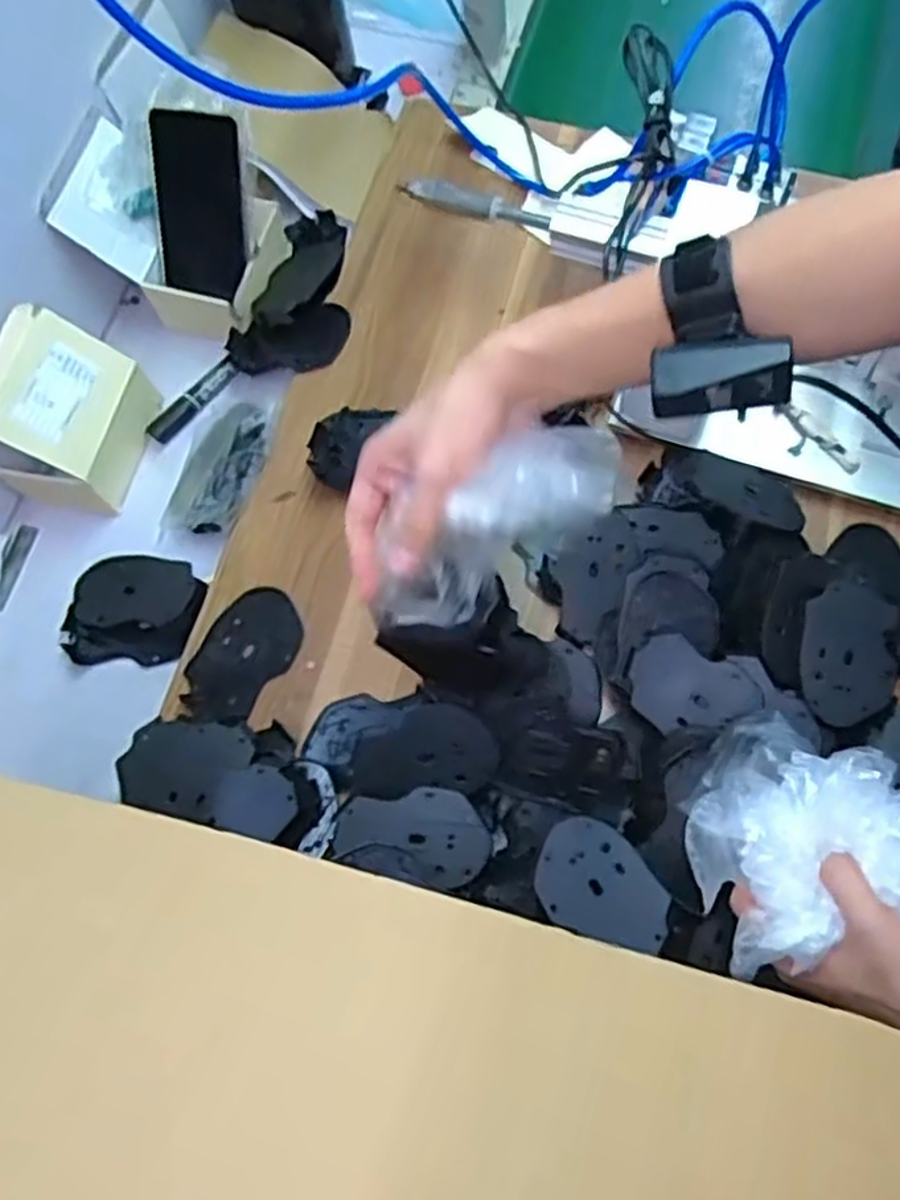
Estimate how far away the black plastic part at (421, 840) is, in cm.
61.3
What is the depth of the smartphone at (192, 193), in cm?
76.5
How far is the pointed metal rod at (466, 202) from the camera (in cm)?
75.0
